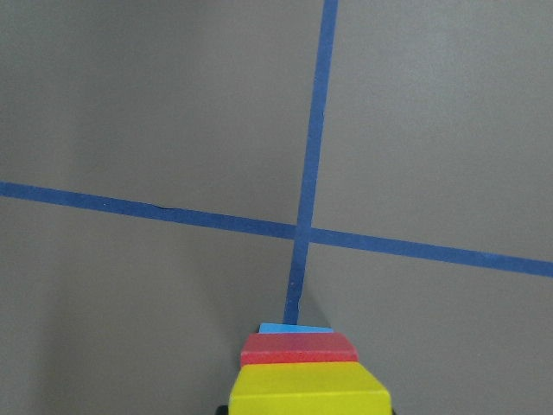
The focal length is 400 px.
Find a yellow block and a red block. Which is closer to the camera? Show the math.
Yellow block: at (333, 388), depth ≈ 15.3 cm
Red block: at (287, 347), depth ≈ 19.6 cm
Compare the depths: 15.3 < 19.6
Answer: yellow block
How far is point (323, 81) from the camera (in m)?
0.28
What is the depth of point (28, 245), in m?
0.27
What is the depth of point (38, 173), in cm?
27.7
